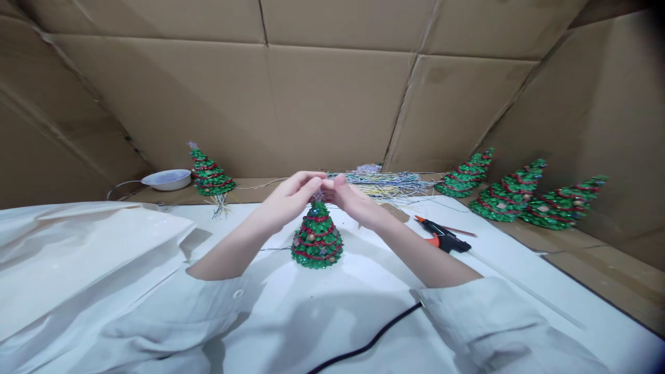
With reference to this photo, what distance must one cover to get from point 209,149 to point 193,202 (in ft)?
0.819

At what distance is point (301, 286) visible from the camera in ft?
0.870

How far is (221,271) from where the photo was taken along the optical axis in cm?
17.0

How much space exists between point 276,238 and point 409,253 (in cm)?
25.7

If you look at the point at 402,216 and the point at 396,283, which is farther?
the point at 402,216

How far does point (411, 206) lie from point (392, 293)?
11.39 inches

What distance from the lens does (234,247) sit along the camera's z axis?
0.546 feet

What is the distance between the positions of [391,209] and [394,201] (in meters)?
0.045

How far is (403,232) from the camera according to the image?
19.7cm

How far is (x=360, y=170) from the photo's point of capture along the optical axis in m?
0.666

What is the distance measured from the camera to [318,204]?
0.760ft

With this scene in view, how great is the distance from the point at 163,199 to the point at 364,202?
23.53 inches

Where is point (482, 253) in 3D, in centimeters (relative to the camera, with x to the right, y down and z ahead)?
(30.0, 17.3, 32.2)

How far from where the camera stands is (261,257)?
0.312m

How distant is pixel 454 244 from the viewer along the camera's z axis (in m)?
0.327

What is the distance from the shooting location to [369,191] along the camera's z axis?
0.497 metres

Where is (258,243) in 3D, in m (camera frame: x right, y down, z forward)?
(-0.078, 0.080, 0.176)

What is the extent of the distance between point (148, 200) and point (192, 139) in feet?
0.934

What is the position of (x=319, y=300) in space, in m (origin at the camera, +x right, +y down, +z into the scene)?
(-0.017, 0.228, 0.249)
